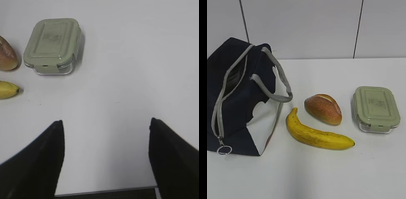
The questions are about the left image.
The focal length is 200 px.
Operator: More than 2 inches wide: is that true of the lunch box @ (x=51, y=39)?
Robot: yes
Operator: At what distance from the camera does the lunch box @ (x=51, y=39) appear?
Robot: It's about 43 centimetres away.
